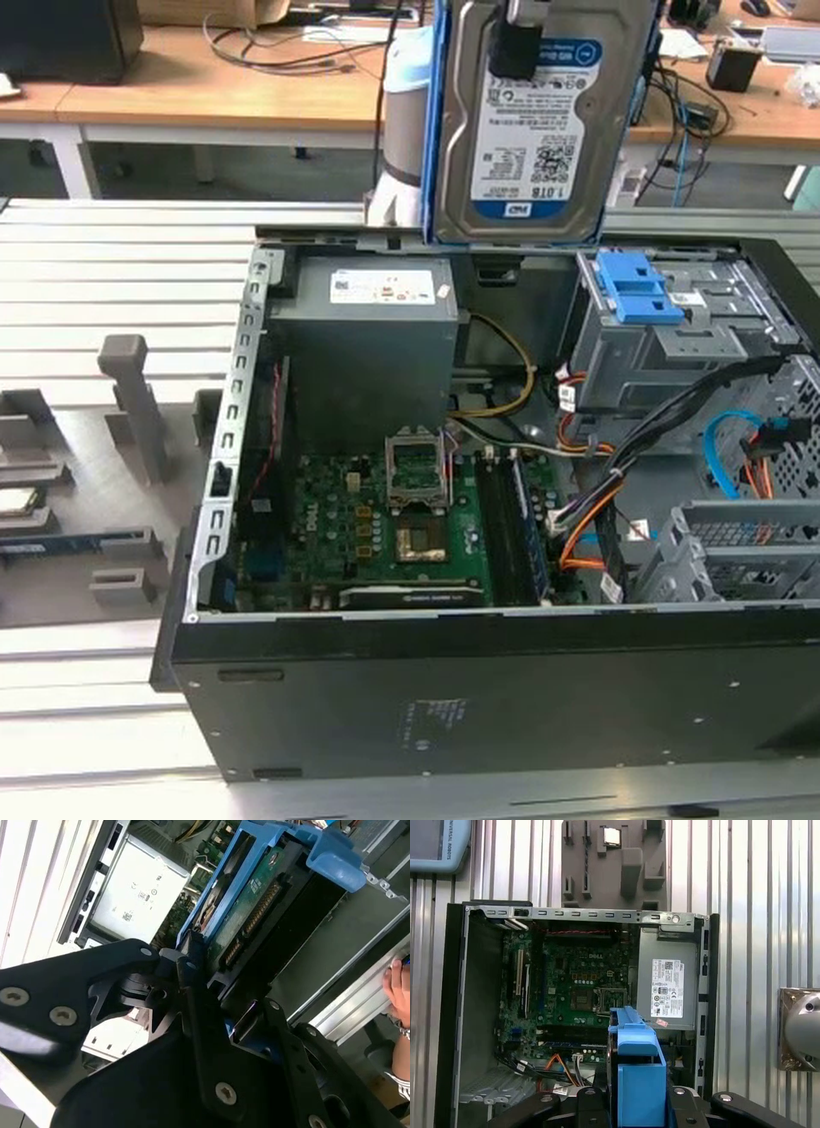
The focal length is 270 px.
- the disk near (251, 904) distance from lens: 0.121 metres
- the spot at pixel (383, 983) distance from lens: 0.561 metres
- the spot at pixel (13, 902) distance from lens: 0.480 metres
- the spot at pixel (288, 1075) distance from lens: 0.080 metres
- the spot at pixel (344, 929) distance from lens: 0.423 metres
